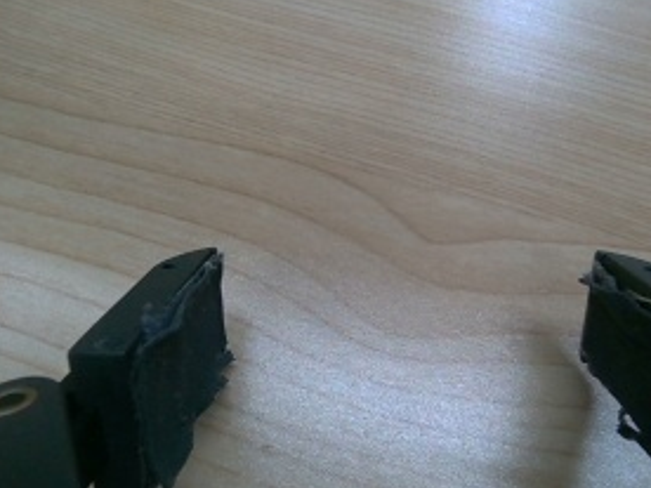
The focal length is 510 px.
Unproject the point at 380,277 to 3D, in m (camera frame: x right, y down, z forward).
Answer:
(0.013, 0.008, 0.118)

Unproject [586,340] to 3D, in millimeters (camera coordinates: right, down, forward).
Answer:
(47, 17, 89)

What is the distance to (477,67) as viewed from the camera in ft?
0.50

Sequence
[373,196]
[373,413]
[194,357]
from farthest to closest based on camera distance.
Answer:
1. [373,196]
2. [373,413]
3. [194,357]

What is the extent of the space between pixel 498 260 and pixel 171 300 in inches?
3.12

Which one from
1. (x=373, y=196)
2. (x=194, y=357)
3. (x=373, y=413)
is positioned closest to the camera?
(x=194, y=357)

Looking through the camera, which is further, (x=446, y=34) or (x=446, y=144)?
(x=446, y=34)

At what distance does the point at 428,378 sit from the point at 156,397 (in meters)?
0.06

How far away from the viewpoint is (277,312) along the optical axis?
11.4cm

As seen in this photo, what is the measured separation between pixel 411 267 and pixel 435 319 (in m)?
0.01

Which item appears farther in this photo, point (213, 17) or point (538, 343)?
point (213, 17)

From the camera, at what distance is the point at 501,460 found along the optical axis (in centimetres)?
9.8

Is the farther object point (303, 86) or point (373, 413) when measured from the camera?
point (303, 86)

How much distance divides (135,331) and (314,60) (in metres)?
0.11

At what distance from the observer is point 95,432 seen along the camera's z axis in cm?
6.2

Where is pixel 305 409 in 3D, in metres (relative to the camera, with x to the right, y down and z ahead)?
(-0.004, 0.033, 0.103)

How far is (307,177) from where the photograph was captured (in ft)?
0.43

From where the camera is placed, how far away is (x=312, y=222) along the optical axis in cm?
12.5

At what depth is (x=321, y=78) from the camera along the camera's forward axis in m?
0.15

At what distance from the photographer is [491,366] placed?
108 mm

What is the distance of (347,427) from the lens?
102 millimetres

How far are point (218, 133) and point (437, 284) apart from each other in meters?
0.07

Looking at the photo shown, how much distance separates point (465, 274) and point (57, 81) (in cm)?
12.2
